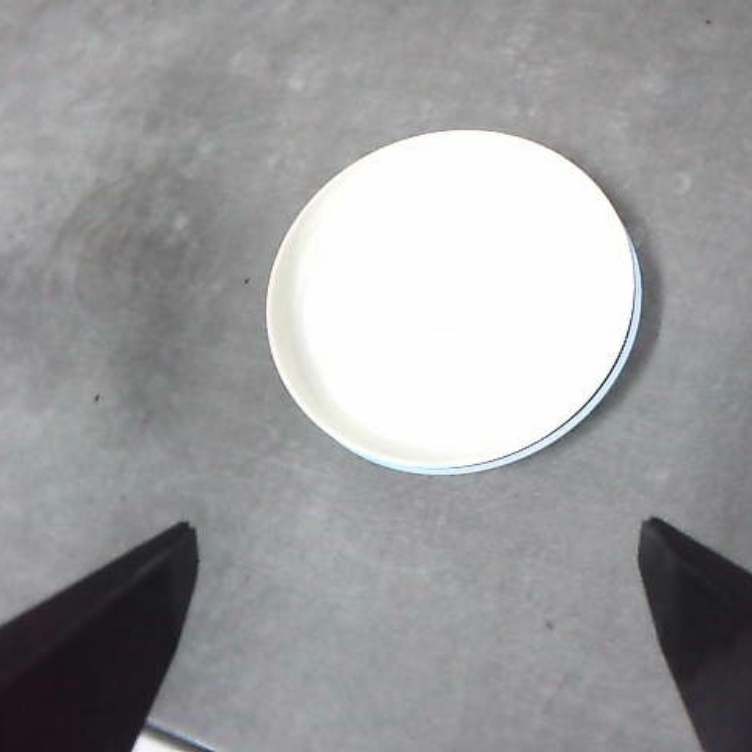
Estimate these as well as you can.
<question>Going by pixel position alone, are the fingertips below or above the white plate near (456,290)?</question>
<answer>below</answer>
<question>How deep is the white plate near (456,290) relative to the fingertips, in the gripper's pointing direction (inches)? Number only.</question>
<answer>11.9</answer>
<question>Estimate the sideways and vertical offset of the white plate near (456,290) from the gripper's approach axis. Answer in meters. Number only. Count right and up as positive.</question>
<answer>(0.023, -0.033)</answer>
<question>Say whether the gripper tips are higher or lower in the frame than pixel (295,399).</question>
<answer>lower</answer>
